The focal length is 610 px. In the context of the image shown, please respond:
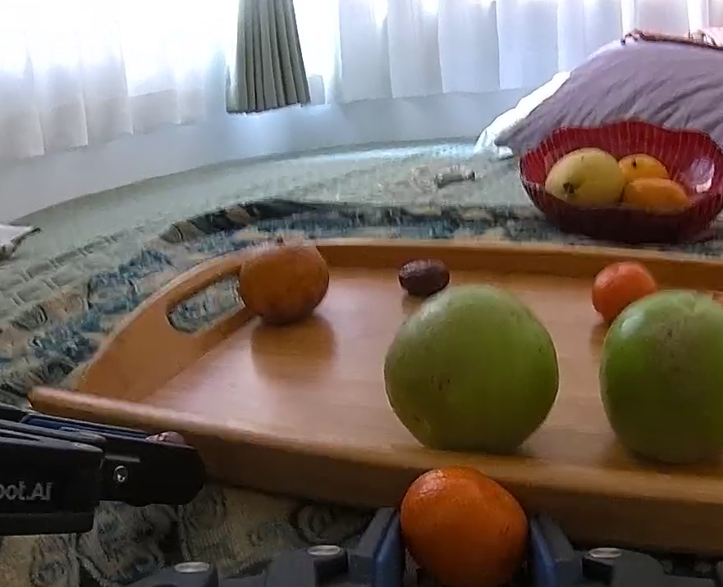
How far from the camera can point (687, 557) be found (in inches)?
5.77

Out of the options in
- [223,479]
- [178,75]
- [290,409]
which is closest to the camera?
[223,479]

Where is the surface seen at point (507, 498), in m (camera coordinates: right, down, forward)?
(0.033, 0.046, 0.131)

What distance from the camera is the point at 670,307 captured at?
17.9 cm

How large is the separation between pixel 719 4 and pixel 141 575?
1695 mm

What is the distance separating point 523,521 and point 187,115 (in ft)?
5.552

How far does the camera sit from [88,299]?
19.28 inches

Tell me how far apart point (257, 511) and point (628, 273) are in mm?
212

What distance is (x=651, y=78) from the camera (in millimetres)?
901

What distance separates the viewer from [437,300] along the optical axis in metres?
0.201

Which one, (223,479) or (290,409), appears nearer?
(223,479)

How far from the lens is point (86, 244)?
74.4cm

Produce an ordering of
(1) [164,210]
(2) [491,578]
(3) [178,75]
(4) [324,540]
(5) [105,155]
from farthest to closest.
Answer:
(3) [178,75] → (5) [105,155] → (1) [164,210] → (4) [324,540] → (2) [491,578]

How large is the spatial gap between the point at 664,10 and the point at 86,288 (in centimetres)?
151.1

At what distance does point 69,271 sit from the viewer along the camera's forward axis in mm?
619

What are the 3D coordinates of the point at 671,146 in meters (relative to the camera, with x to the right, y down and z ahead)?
(0.319, -0.166, 0.577)

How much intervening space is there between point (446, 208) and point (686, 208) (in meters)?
0.230

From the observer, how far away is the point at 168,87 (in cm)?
155.9

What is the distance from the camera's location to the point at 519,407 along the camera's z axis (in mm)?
179

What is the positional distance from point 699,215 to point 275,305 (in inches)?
14.74

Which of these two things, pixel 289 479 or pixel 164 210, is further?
pixel 164 210

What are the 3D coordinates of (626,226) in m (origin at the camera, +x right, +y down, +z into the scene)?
(0.223, -0.062, 0.488)
